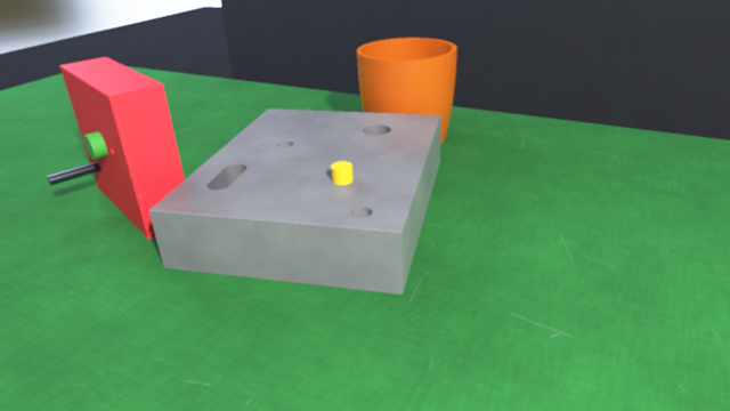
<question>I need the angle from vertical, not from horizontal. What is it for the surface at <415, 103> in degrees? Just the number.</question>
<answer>4</answer>
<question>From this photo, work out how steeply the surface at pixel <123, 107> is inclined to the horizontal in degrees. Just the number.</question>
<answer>90</answer>
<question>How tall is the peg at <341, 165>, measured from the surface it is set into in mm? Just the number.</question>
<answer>9</answer>
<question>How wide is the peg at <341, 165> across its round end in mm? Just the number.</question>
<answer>12</answer>
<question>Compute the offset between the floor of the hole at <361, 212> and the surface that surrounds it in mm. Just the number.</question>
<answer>4</answer>
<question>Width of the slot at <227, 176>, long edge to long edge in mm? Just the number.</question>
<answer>15</answer>
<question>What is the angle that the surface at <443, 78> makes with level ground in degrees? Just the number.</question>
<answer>88</answer>
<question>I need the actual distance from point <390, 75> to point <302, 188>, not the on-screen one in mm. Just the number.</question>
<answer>144</answer>
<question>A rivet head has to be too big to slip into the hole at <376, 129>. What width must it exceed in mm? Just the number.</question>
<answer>20</answer>
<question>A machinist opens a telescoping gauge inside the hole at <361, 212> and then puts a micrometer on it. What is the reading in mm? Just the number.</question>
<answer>11</answer>
